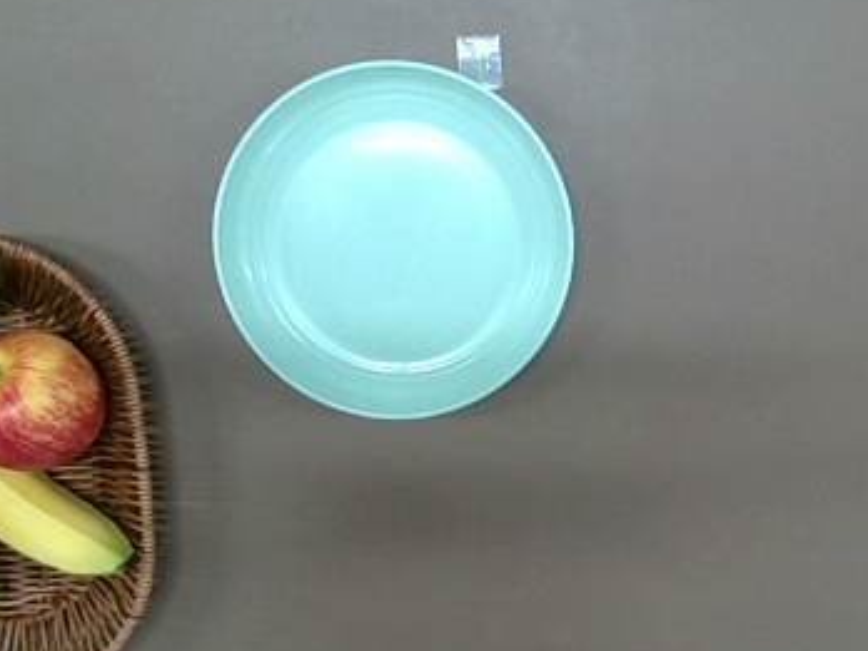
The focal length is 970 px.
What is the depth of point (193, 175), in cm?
55.2
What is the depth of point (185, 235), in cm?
55.7
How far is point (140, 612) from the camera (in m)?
0.565
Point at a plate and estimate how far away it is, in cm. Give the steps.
Position in the image: (392, 220)
Edges: (213, 239), (572, 239)
Size in pixels = 572 - 213 = 359 px
True size: about 19.8 cm
Depth = focal length * true size / size in pixels = 970 * 19.8 / 359 = 53.5 cm
